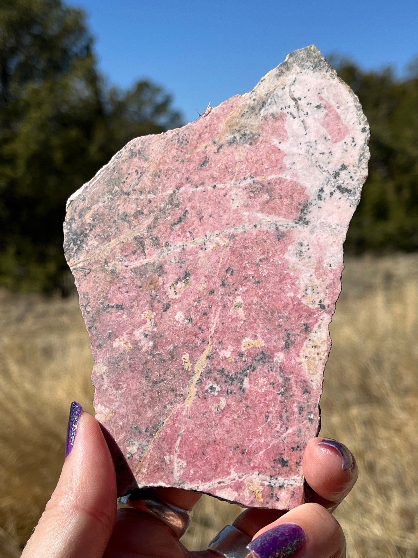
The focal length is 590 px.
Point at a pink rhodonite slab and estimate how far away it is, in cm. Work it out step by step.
Position in the image: (222, 284)
Endpoints: (179, 485), (292, 53)
Size in the image = √((292 - 179)² + (485 - 53)²) = 447 px
Physical size ≈ 12.2 cm
Distance = focal length × physical size / size in the image = 590 × 12.2 / 447 = 16.1 cm
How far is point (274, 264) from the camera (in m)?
0.160
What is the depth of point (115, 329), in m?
0.169
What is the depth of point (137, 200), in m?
0.175
